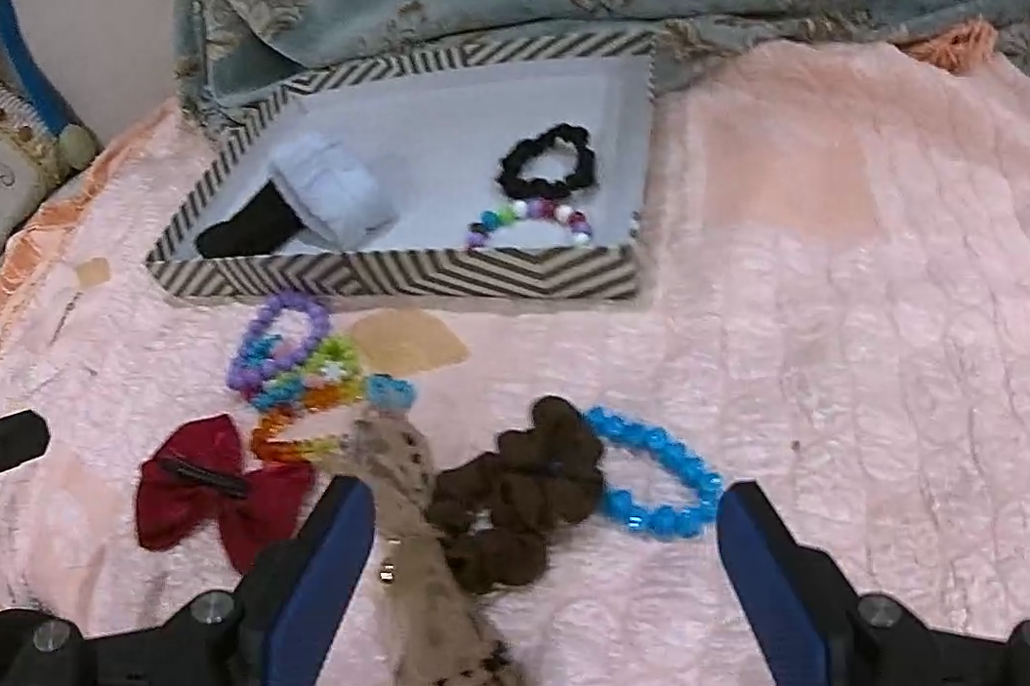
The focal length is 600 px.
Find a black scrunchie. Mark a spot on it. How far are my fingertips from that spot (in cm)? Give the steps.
Where the fingertips would meet: at (546, 495), depth ≈ 12.9 cm
Black scrunchie: at (510, 177), depth ≈ 35.0 cm
Ahead = object depth − fingertip depth = 35.0 − 12.9 = 22.1 cm
Right of the fingertips ≈ -2.0 cm
Down from the fingertips ≈ -12.8 cm
Straight-line distance = √(ahead² + right² + down²) = √(22.1² + (-2.0)² + (-12.8)²) = 25.6 cm
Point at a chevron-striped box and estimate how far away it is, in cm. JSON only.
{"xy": [433, 120], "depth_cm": 42.5}
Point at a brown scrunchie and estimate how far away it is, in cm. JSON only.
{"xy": [543, 481], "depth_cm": 19.8}
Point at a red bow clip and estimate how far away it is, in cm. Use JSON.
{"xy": [195, 481], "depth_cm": 23.3}
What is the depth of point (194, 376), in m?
0.31
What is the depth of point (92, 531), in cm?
24.7
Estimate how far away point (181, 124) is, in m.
0.56
